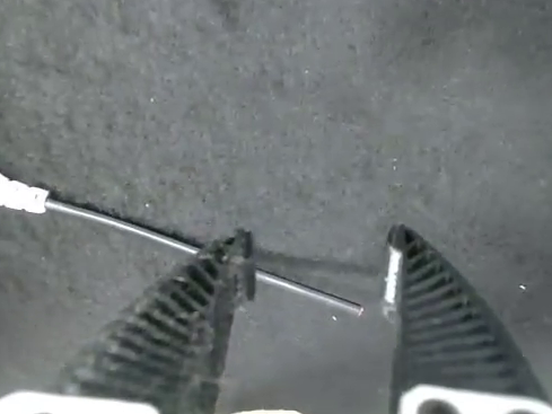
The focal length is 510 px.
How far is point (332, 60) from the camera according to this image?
6.51 inches

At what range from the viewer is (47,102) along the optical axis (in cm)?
18.3

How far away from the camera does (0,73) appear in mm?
178

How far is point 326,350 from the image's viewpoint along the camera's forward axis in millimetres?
241

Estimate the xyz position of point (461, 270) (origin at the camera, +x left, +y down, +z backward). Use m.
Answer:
(-0.075, 0.026, -0.209)

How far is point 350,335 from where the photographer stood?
0.234 meters

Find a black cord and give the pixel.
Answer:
[129,228]

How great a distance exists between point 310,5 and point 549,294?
153 mm

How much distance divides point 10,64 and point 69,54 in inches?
0.86

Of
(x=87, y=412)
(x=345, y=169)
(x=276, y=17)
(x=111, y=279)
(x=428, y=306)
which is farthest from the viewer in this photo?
(x=111, y=279)

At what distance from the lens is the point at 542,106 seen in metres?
0.168

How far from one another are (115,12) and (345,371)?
0.184 m

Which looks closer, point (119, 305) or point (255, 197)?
point (255, 197)

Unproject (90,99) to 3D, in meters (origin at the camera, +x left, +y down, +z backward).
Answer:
(0.065, -0.038, -0.181)

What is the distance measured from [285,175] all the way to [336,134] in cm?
2.5

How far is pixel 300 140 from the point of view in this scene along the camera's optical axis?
7.18 inches

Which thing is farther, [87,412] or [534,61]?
[534,61]

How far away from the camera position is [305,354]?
24.4cm
